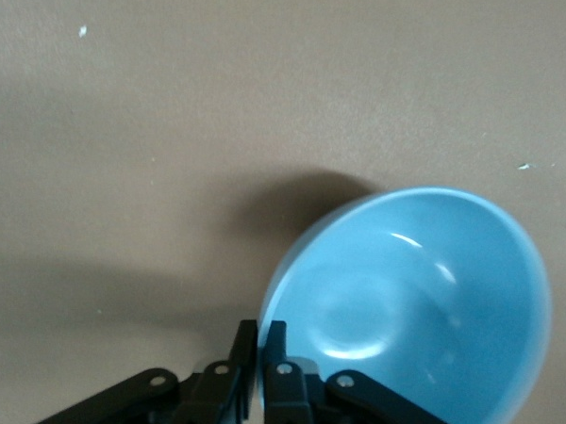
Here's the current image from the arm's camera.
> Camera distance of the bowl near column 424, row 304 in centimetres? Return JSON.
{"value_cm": 19}
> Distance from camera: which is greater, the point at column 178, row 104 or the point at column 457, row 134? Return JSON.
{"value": "point at column 457, row 134"}
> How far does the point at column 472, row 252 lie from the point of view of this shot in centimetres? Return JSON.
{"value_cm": 17}
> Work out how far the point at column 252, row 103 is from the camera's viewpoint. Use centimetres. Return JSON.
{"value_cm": 17}
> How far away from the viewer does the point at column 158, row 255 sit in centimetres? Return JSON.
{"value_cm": 17}
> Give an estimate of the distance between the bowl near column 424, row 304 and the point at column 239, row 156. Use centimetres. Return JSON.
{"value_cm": 12}
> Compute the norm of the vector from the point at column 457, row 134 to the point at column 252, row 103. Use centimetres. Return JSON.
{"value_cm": 11}
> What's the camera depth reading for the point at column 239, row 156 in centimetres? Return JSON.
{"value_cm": 17}
